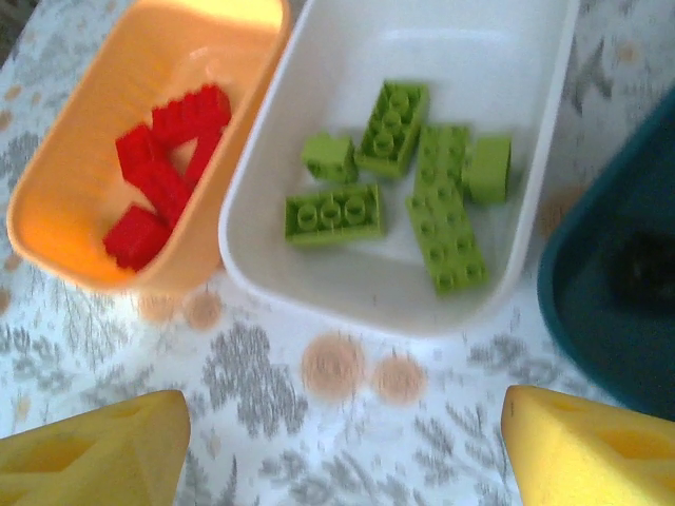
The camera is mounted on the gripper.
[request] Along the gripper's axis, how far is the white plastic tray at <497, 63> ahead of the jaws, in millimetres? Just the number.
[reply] 242
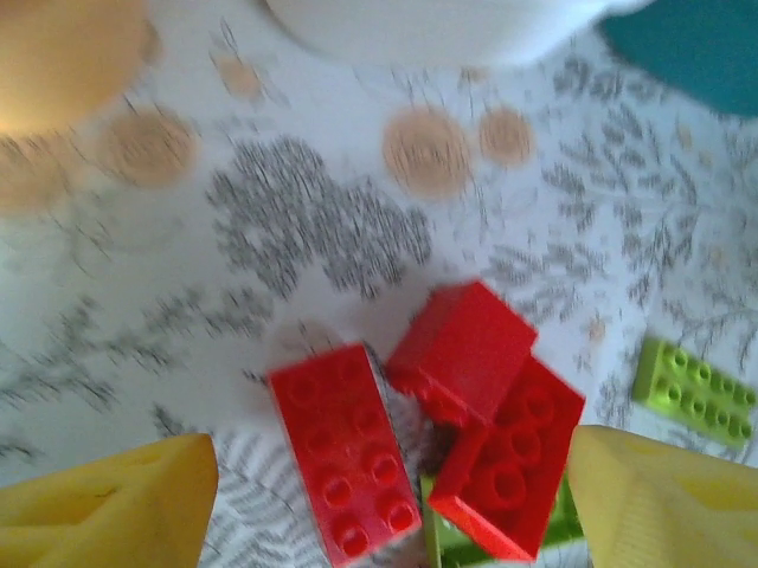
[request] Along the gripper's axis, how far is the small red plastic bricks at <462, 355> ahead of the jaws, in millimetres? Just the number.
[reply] 56
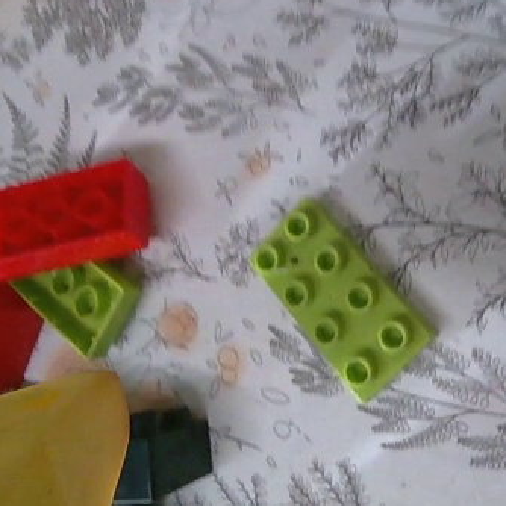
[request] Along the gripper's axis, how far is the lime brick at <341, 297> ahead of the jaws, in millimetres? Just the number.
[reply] 87
